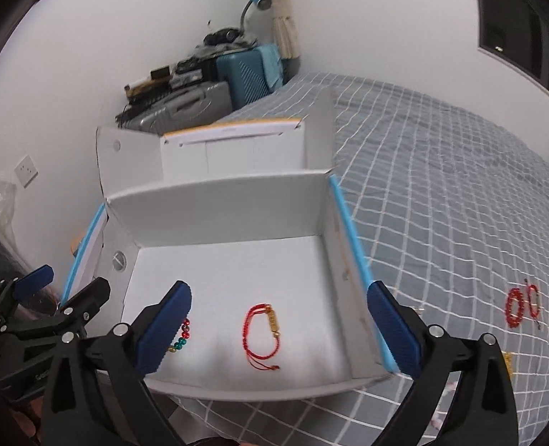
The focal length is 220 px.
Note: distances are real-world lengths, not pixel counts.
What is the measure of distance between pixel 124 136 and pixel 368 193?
0.482 m

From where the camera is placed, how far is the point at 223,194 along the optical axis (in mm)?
279

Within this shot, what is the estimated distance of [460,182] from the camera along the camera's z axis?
434 millimetres

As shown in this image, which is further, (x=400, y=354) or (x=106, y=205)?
(x=106, y=205)

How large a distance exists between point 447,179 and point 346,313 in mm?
484

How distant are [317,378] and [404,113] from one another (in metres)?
0.916

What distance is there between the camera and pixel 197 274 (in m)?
0.312

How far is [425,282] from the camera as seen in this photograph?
0.263 m

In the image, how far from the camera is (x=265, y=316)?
263mm

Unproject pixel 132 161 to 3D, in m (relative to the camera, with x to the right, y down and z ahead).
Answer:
(-0.269, -0.115, 0.342)

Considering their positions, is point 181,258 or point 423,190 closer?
point 181,258

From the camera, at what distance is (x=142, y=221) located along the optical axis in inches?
11.96

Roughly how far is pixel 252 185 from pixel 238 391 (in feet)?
0.827

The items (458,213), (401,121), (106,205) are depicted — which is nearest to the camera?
(106,205)

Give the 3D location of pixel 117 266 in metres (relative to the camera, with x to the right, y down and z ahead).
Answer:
(-0.250, 0.069, 0.282)

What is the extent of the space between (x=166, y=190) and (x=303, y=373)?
28.4 cm

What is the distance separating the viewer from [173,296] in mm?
89

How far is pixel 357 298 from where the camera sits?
184 millimetres

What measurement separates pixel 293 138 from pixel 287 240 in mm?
248

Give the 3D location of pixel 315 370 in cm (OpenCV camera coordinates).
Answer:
(4.6, 17.1, 21.1)

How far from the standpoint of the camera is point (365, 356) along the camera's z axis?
0.525ft

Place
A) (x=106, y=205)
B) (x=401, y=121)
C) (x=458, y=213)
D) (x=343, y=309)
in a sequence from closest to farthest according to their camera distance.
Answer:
(x=343, y=309), (x=106, y=205), (x=458, y=213), (x=401, y=121)

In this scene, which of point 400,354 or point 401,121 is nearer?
point 400,354
